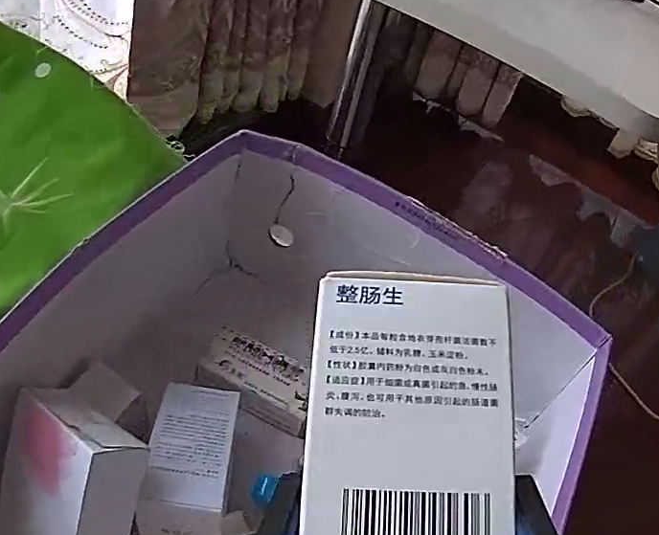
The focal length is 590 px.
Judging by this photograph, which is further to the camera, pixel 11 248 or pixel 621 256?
pixel 621 256

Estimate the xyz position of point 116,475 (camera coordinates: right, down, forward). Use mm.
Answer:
(-92, 84, 227)

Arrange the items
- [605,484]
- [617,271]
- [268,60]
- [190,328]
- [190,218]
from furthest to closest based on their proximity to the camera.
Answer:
1. [617,271]
2. [268,60]
3. [605,484]
4. [190,328]
5. [190,218]

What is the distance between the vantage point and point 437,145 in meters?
1.54

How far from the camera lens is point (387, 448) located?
0.10 meters

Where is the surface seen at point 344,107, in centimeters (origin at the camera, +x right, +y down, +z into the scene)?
(1.7, -22.8, 82.1)

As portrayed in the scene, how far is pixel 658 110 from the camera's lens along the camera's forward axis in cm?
29.9

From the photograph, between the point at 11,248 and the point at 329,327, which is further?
the point at 11,248

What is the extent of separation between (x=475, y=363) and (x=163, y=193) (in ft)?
0.75

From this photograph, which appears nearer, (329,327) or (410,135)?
(329,327)

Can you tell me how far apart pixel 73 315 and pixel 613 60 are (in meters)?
0.35

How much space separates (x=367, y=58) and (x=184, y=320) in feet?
1.66

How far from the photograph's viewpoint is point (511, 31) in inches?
12.38

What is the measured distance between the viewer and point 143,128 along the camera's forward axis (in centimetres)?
33.0

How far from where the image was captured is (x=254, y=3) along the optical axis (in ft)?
3.35

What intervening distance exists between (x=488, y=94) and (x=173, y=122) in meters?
0.77

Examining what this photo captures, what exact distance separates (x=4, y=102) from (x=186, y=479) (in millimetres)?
245

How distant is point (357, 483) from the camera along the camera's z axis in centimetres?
10.0

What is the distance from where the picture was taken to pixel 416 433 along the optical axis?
0.10 m

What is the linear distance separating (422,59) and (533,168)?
446mm

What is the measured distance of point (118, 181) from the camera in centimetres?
30.6

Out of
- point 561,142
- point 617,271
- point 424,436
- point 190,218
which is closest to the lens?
point 424,436

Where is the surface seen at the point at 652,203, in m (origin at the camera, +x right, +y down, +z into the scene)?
(0.862, -0.194, 1.422)
